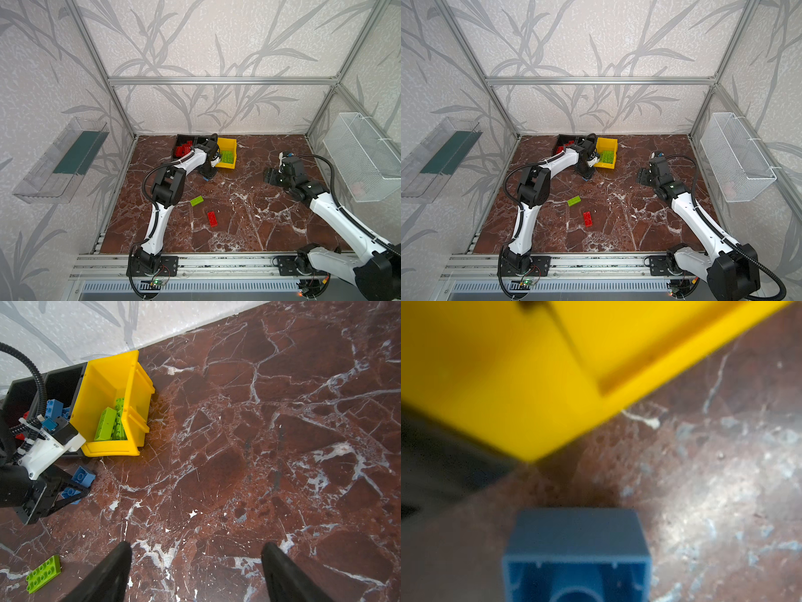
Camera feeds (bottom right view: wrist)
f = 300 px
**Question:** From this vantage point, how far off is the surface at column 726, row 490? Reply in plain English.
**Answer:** About 0.088 metres.

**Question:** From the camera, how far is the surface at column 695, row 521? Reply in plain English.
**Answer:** I'd estimate 0.091 metres.

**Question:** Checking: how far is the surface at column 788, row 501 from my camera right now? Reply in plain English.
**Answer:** Close to 0.090 metres.

